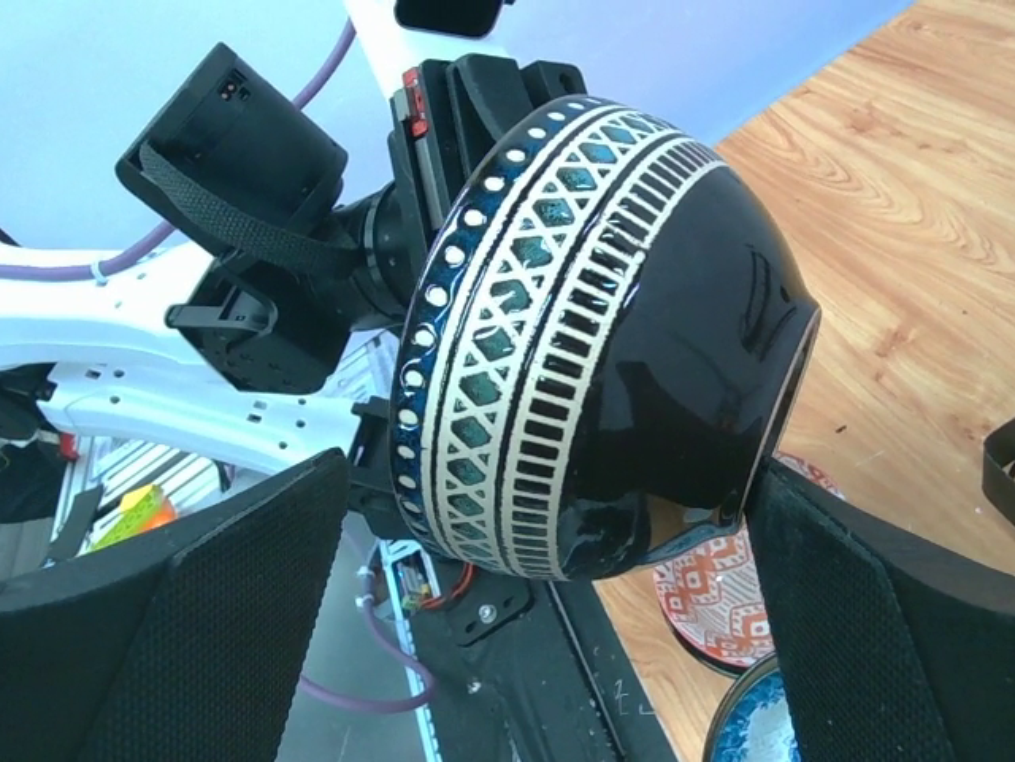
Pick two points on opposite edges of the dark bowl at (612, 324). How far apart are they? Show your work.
True size ≈ 9.2 cm
Edges: (521, 575), (681, 133)
Size in pixels = √((681 − 521)² + (575 − 133)²) = 470 px
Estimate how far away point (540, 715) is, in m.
0.463
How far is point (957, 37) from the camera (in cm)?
65.2
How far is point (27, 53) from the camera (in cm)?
53.2
